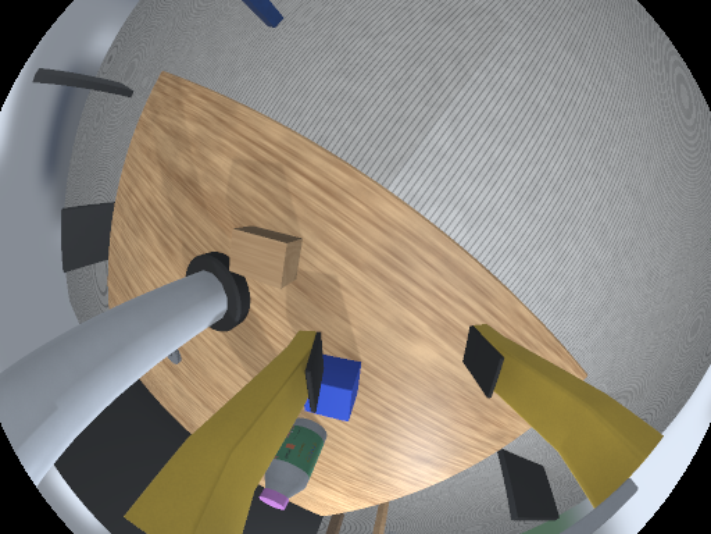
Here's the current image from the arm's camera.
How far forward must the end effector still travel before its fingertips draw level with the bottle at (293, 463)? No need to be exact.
I'd say 0.04m.

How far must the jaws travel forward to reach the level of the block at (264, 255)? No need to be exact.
0.08m forward.

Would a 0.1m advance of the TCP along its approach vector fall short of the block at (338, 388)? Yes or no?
no

